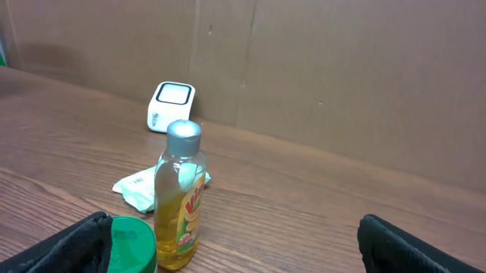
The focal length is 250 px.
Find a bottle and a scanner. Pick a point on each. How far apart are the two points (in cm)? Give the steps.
Bottle: at (181, 198), depth ≈ 23.0 cm
Scanner: at (171, 106), depth ≈ 53.9 cm
Gap across the image ≈ 15.5 cm
Depth gap = 53.9 - 23.0 = 30.9 cm
Distance = sqrt(gap across the image^2 + depth gap^2) = sqrt(15.5^2 + 30.9^2) = 34.6 cm
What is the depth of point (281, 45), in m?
0.558
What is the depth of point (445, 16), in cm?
46.1
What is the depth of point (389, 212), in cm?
42.7
